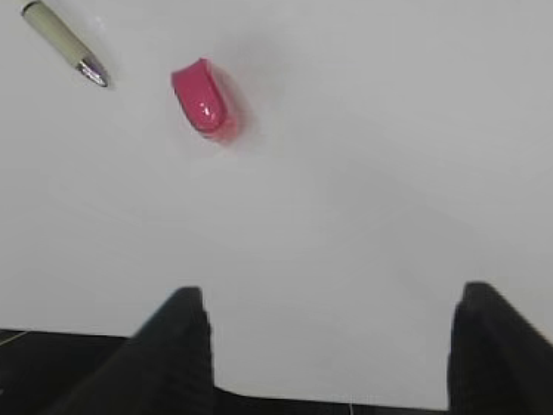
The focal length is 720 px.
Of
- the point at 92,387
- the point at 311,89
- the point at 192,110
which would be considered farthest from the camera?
the point at 311,89

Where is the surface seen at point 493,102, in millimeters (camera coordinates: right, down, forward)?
(106, -51, 347)

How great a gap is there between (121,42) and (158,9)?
0.082ft

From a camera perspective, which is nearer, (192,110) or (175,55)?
(192,110)

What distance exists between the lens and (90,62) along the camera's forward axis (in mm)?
367

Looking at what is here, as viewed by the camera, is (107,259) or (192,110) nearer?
(192,110)

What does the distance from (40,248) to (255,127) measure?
12.4 centimetres

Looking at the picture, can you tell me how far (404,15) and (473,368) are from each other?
27.8cm

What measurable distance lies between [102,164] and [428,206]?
0.540 feet

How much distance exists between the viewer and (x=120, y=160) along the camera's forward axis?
37.4 centimetres

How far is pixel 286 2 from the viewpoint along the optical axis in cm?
36.1

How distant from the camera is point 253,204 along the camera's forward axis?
364 mm

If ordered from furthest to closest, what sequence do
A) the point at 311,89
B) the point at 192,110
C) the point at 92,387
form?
the point at 311,89
the point at 192,110
the point at 92,387

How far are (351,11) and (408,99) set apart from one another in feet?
0.175

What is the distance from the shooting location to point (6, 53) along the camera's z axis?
382 mm

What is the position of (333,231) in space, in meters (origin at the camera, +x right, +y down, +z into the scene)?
(0.028, 0.012, 0.359)

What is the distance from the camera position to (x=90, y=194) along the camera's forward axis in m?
0.376

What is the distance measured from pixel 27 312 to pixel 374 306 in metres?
0.174

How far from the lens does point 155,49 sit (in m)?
0.371

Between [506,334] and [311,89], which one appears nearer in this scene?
[506,334]

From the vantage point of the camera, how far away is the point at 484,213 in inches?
13.71

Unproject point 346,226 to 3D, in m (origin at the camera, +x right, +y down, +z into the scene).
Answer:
(0.035, 0.010, 0.358)

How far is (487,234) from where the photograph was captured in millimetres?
348
